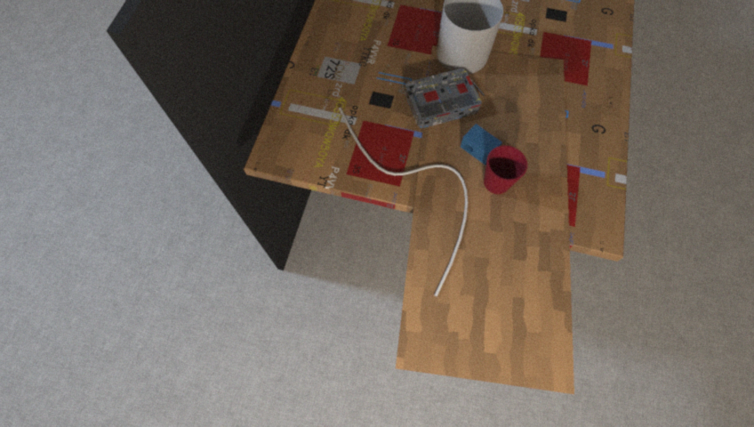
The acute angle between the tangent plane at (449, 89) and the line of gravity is 90 deg.
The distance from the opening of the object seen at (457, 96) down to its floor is 0.020 m.
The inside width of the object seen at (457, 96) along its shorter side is 0.087 m.
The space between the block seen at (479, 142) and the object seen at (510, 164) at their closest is 0.011 m.
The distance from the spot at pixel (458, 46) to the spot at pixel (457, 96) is 0.099 m.
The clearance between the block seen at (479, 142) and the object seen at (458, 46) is 0.153 m.
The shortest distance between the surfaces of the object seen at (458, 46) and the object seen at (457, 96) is 0.008 m.
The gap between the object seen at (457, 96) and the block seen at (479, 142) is 0.044 m.
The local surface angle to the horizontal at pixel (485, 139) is 0 deg.
